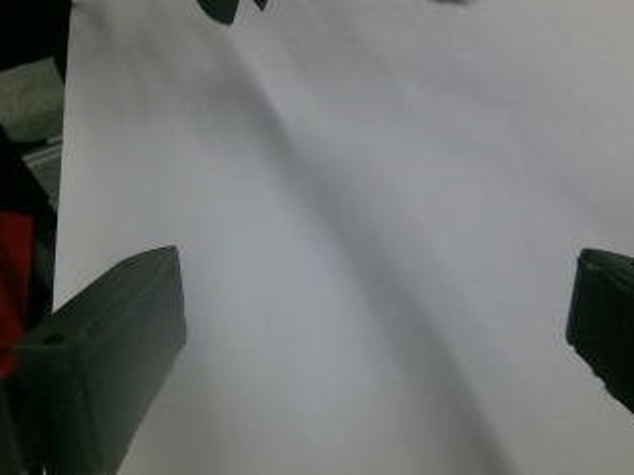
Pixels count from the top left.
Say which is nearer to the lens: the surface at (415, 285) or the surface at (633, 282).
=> The surface at (633, 282).
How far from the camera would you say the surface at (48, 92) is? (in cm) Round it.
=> 155 cm.
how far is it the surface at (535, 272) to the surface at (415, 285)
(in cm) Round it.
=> 5 cm.
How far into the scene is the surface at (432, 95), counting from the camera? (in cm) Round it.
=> 23 cm.
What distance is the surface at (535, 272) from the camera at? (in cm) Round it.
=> 17 cm.
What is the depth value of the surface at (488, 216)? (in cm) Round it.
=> 19 cm.
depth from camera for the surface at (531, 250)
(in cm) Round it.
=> 17 cm.
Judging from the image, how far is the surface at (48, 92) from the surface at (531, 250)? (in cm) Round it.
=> 180 cm.
